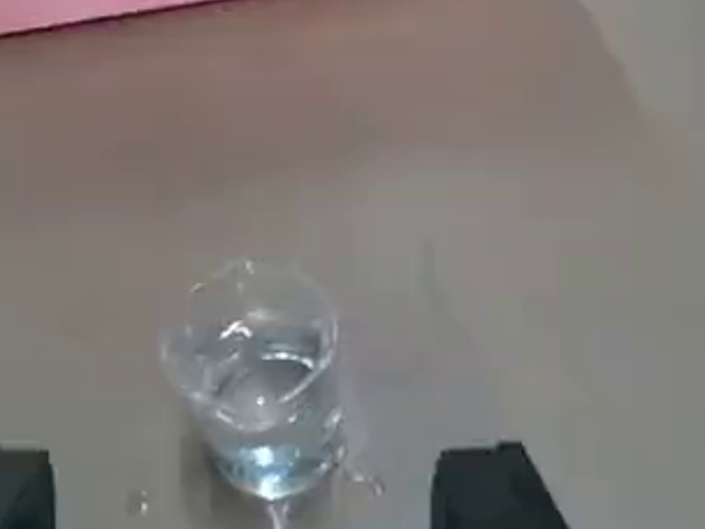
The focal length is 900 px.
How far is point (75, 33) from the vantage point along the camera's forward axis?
36.6 cm

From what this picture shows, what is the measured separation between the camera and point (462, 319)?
0.257 m

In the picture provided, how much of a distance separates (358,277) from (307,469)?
0.064 m

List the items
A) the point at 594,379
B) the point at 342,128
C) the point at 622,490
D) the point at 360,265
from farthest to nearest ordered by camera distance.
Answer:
1. the point at 342,128
2. the point at 360,265
3. the point at 594,379
4. the point at 622,490

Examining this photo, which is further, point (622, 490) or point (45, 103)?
point (45, 103)

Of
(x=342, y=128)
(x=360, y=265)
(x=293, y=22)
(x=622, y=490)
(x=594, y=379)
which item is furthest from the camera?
(x=293, y=22)

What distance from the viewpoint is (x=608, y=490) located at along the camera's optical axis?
8.74 inches

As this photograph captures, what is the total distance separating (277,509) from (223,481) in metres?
0.016

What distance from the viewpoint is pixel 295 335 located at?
256 mm

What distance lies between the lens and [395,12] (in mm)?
358

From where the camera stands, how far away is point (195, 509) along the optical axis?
0.225 metres

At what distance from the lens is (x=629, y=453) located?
0.747 feet

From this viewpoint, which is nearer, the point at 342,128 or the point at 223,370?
the point at 223,370

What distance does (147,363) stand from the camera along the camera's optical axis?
0.255m

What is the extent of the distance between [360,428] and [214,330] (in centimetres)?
5.2

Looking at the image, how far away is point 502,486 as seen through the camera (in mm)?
133

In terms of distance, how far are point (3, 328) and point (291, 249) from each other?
90 millimetres

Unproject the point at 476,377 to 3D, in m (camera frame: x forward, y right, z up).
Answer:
(0.245, 0.033, -0.030)

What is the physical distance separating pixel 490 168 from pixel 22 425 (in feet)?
0.535

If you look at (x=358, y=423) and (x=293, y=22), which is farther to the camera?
(x=293, y=22)

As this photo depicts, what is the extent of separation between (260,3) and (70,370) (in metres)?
0.186

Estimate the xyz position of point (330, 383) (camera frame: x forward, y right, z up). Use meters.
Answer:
(0.239, -0.006, -0.031)

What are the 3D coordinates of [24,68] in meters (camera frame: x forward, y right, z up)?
(0.353, -0.134, 0.080)
